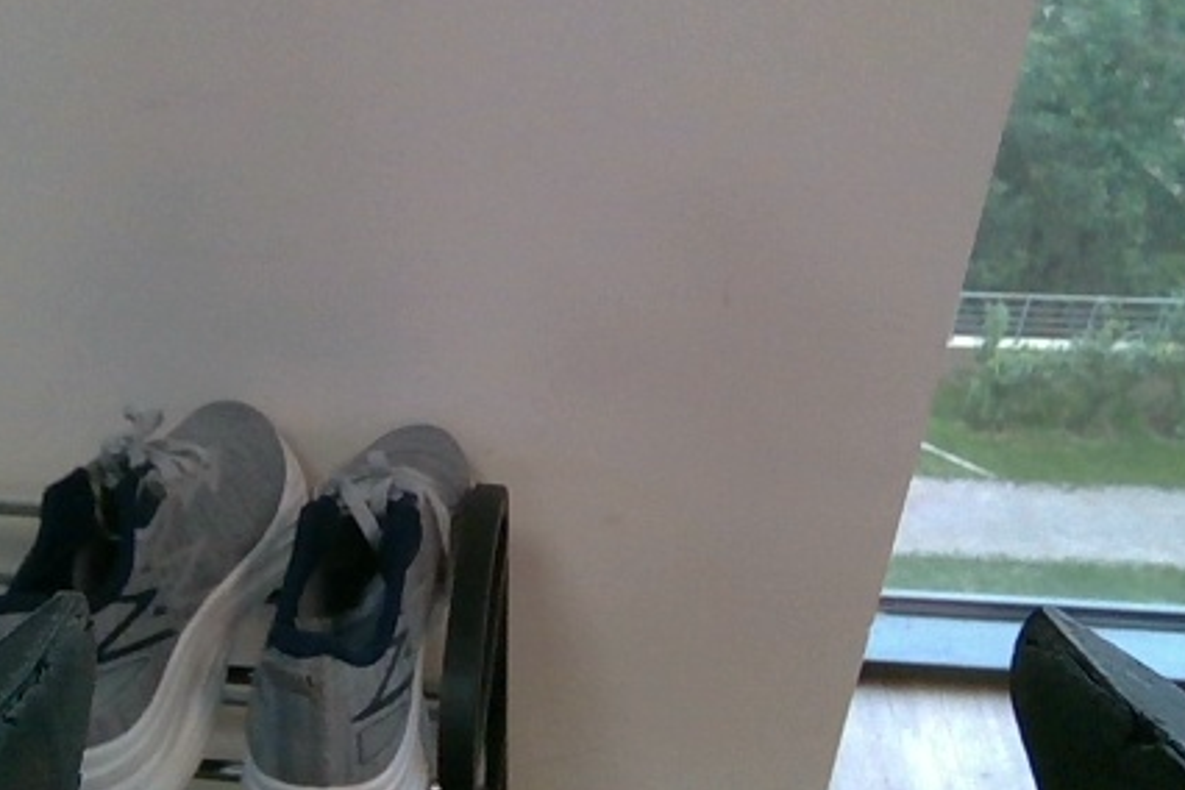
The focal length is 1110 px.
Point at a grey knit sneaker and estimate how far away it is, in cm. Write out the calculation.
Location: (337, 760)
Endpoints: (271, 632), (420, 653)
Span in pixels = √((420 - 271)² + (653 - 632)²) = 150 px
Physical span ≈ 6.7 cm
Distance from the camera = focal length × physical span / span in pixels = 1110 × 6.7 / 150 = 49.6 cm
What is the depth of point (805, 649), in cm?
71.3
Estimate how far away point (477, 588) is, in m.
0.510
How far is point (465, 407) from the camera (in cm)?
63.0
